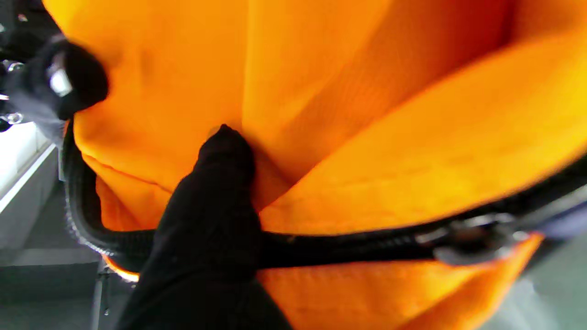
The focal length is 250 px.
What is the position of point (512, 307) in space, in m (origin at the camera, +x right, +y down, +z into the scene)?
(0.394, 0.233, 0.432)

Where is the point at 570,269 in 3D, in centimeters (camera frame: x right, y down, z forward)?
(45.2, 15.0, 39.0)

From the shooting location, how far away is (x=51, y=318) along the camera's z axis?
1967 mm

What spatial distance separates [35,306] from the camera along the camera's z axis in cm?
192.3

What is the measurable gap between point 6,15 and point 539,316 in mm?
717

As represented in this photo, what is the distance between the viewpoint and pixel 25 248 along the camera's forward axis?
2.053m

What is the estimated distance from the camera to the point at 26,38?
14.9cm

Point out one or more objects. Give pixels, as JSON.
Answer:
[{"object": "black zipper", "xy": [348, 243]}, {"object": "orange fabric", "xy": [367, 138]}]

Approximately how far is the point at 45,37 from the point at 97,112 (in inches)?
3.34

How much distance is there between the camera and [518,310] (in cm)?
42.6

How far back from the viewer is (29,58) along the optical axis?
0.508 feet

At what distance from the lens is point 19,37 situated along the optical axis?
0.483 ft

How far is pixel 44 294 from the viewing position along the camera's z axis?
199.7 cm

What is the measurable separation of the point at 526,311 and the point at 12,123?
701mm
